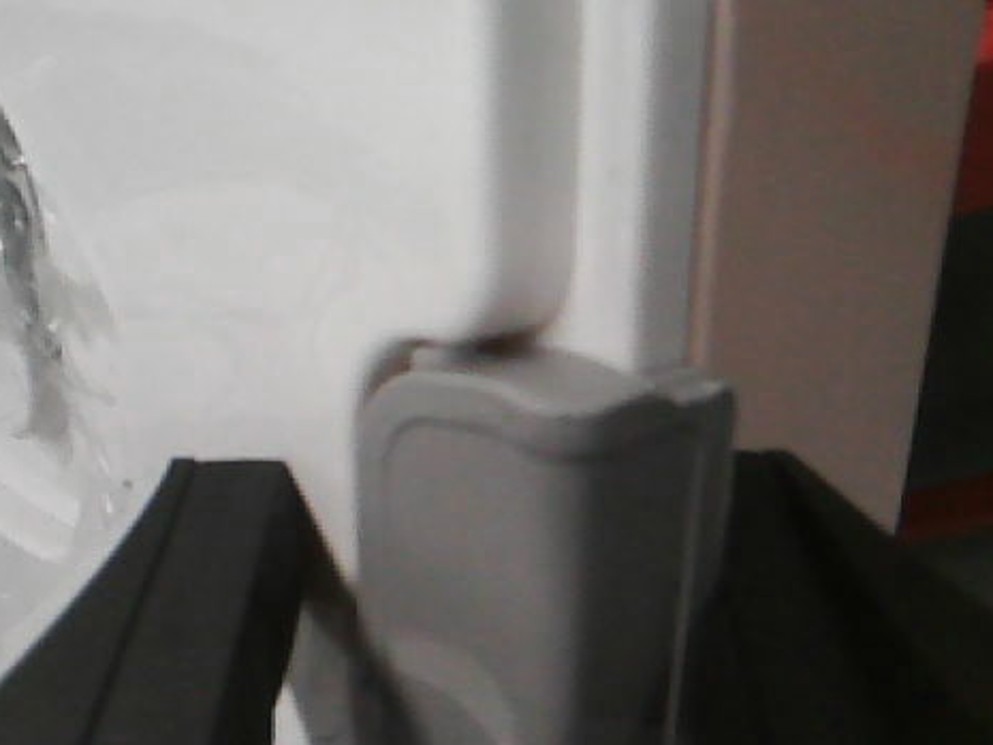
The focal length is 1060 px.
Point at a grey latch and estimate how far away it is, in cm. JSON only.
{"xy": [545, 487], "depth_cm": 7.8}
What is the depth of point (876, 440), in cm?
12.6
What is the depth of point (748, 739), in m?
0.074
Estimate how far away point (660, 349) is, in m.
0.086
